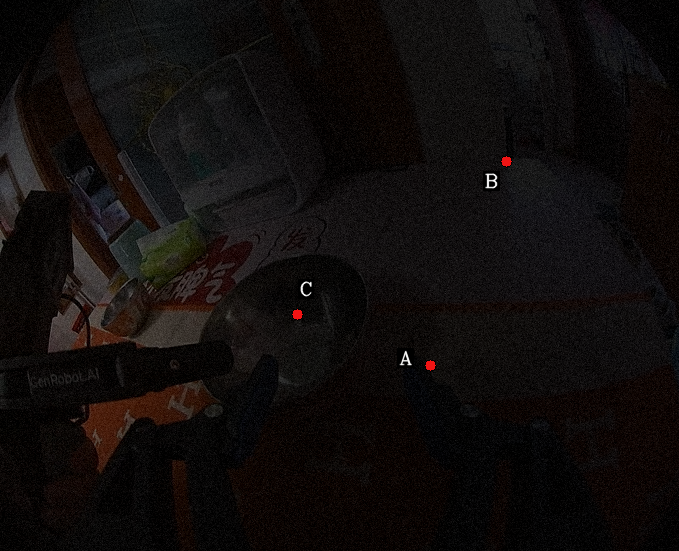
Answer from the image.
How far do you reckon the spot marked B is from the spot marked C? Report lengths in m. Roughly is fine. About 0.42 m.
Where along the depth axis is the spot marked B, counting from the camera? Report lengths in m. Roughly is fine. About 0.33 m.
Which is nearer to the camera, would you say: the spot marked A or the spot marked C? The spot marked A.
